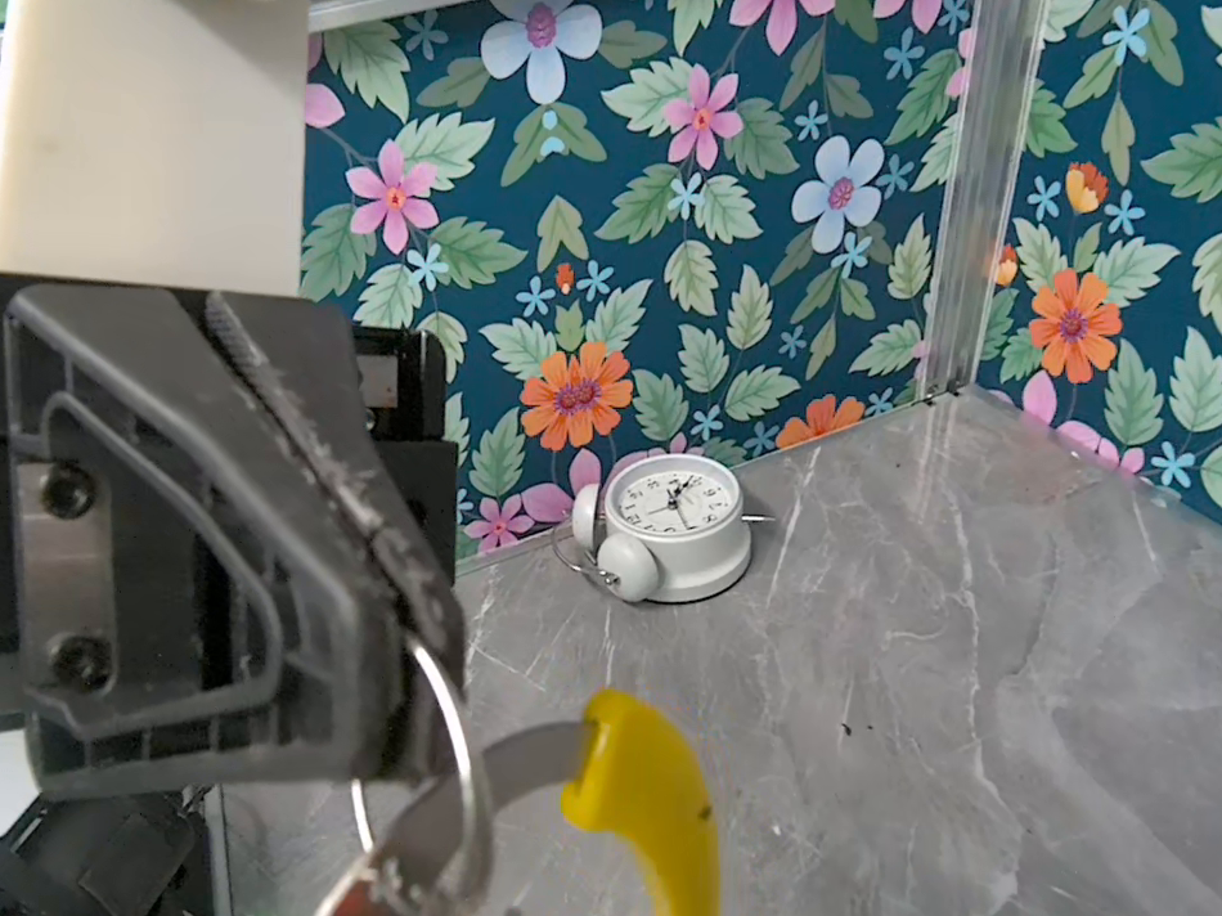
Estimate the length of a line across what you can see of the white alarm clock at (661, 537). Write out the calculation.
Physical size ≈ 11.6 cm
Opposite edges: (646, 459), (674, 601)
Size in the image = √((674 - 646)² + (601 - 459)²) = 145 px
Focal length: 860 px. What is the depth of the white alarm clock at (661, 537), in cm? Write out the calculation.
Distance from the camera = focal length × physical size / size in the image = 860 × 11.6 / 145 = 68.8 cm
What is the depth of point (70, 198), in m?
0.123
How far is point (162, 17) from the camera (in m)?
0.121
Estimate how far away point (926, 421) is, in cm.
78.1
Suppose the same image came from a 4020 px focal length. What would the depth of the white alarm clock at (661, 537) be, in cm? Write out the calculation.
Distance from the camera = focal length × physical size / size in the image = 4020 × 11.6 / 145 = 321.6 cm
